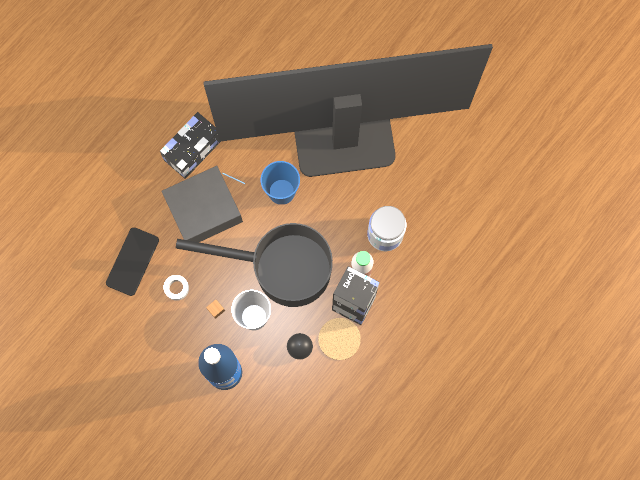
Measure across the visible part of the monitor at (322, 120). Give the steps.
True size ~ 55.1 cm
Endpoints: (218, 134), (471, 101)
Size in pixels = sqrt((471 - 218)**2 + (134 - 101)**2) = 255 px
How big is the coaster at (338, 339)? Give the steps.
True size ~ 9.2 cm
Endpoints: (318, 339), (360, 339)
Size in pixels = 360 - 318 = 42 px
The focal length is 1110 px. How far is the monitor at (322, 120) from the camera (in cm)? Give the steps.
Distance = focal length * true size / size in pixels = 1110 * 55.1 / 255 = 239.8 cm
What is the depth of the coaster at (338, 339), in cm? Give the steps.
Distance = focal length * true size / size in pixels = 1110 * 9.2 / 42 = 243.1 cm
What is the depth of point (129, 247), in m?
2.460
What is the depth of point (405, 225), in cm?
238.5
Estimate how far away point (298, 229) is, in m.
2.421
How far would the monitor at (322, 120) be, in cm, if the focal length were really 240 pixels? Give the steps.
Distance = focal length * true size / size in pixels = 240 * 55.1 / 255 = 51.9 cm
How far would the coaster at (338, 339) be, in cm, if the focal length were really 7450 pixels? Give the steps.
Distance = focal length * true size / size in pixels = 7450 * 9.2 / 42 = 1631.9 cm
